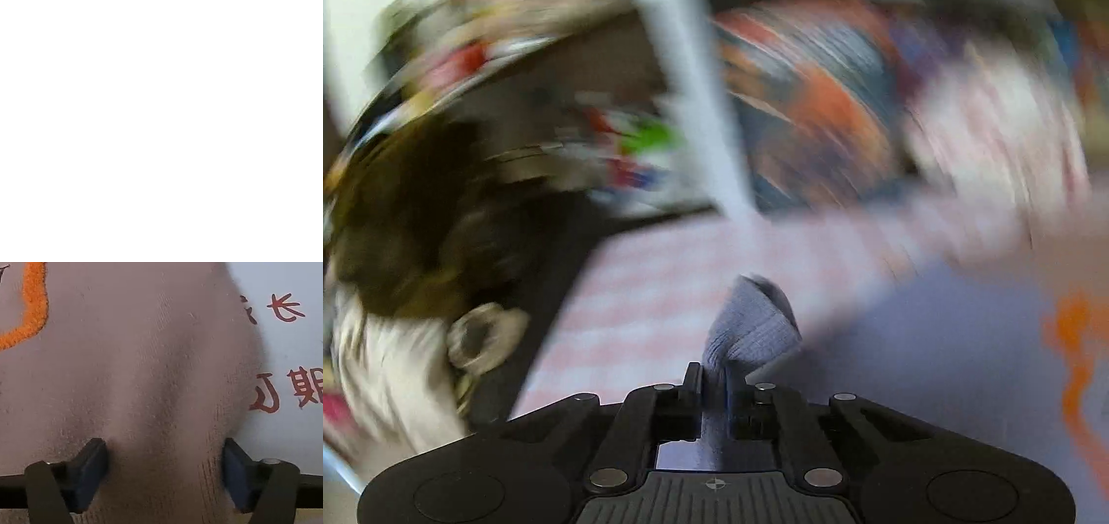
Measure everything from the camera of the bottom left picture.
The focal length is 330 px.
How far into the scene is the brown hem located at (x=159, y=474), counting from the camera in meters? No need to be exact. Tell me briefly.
The camera is 0.14 m from the brown hem located at (x=159, y=474).
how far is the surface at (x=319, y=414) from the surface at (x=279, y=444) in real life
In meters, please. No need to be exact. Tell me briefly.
Roughly 0.03 m in a straight line.
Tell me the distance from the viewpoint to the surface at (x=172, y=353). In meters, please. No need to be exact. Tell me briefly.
Looks like 0.17 m.
